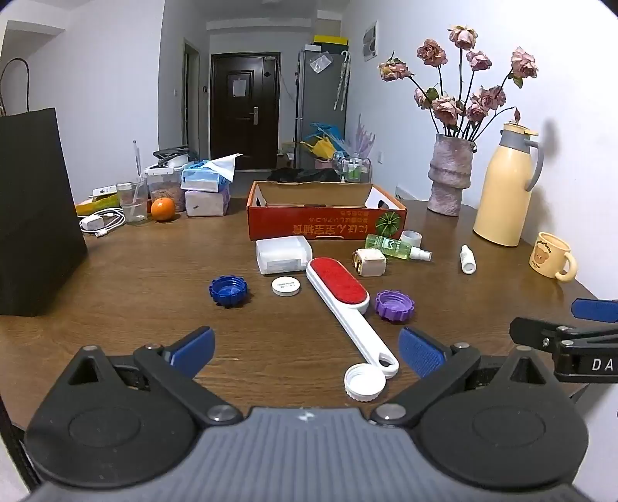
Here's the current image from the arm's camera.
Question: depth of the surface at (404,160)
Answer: 164.8 centimetres

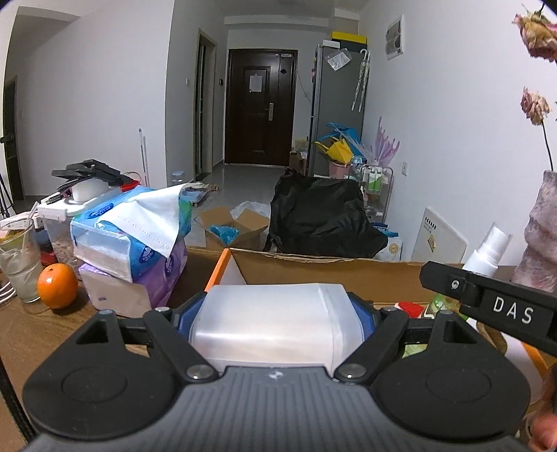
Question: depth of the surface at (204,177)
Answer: 351.8 centimetres

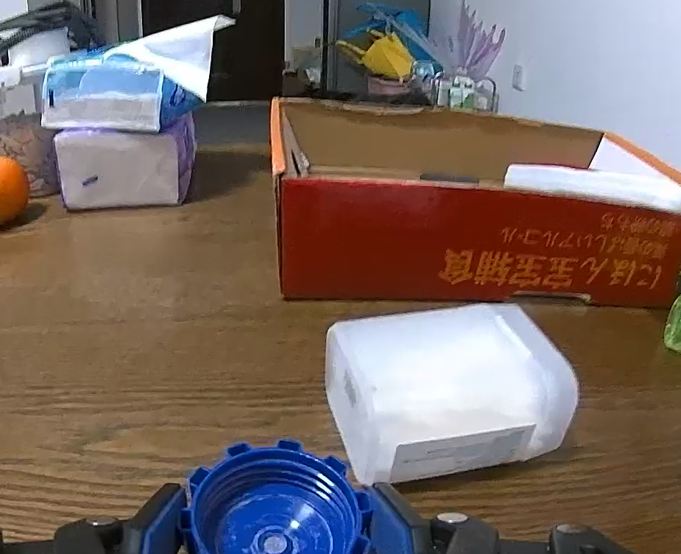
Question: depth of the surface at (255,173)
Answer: 48.6 centimetres

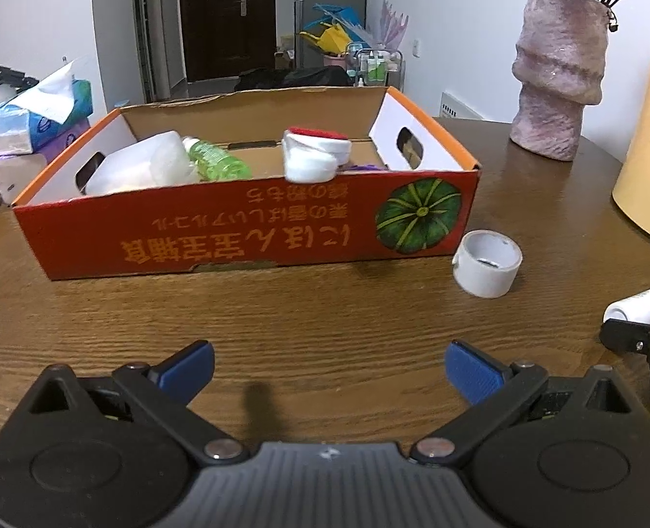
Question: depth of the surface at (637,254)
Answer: 25.8 centimetres

